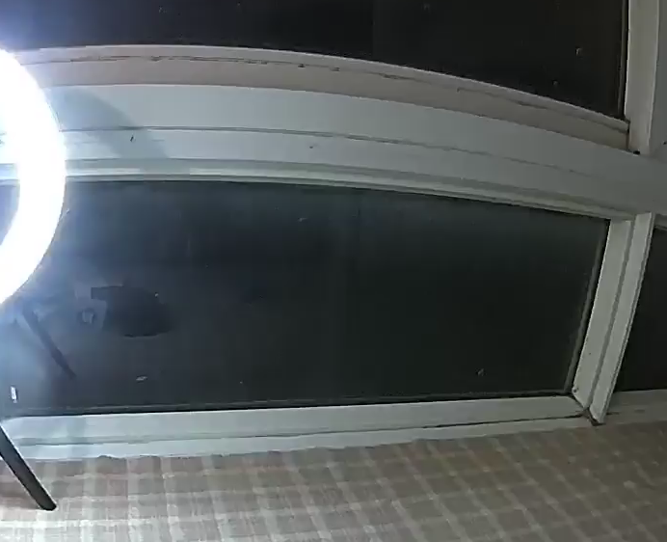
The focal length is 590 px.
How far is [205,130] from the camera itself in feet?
1.88

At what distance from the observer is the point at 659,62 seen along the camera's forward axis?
0.73 meters

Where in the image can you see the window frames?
[333,113]

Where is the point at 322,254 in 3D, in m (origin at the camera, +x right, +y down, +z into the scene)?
(-0.013, -0.020, 0.710)

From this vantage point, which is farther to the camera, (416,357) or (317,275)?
(416,357)

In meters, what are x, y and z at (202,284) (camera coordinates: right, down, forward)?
(-0.149, 0.014, 0.675)

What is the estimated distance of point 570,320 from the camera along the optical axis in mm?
868

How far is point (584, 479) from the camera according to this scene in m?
0.70

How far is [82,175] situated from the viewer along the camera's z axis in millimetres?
565

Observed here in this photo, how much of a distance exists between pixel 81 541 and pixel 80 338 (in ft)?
0.82

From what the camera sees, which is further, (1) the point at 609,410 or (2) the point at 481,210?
(1) the point at 609,410

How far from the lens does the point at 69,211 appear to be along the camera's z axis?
23.83 inches

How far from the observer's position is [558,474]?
704mm

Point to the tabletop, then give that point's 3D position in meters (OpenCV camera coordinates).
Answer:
[430,537], at (0.106, 0.266, 0.560)

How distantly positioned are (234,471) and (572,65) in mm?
696

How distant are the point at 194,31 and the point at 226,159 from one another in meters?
0.15

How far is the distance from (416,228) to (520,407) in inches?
12.74

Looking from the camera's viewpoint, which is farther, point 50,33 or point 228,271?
point 228,271

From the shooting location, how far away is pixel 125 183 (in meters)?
0.62
